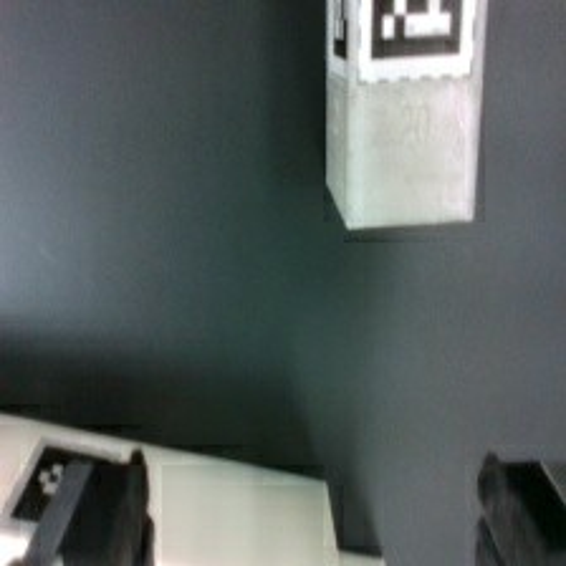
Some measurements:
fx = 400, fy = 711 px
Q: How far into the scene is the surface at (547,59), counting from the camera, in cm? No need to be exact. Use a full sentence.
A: The range from the camera to the surface at (547,59) is 12 centimetres.
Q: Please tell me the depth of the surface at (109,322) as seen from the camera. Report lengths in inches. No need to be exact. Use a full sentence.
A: The surface at (109,322) lies at roughly 5 inches from the camera.
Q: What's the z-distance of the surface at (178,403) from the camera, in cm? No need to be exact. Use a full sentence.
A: The surface at (178,403) appears at a camera distance of 13 centimetres.
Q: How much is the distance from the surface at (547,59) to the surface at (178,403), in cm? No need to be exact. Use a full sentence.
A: Between the surface at (547,59) and the surface at (178,403), the distance is 13 centimetres.
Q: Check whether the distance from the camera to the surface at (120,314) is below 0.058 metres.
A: no
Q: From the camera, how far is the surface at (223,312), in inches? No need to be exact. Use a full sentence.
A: The camera is separated from the surface at (223,312) by 5 inches.
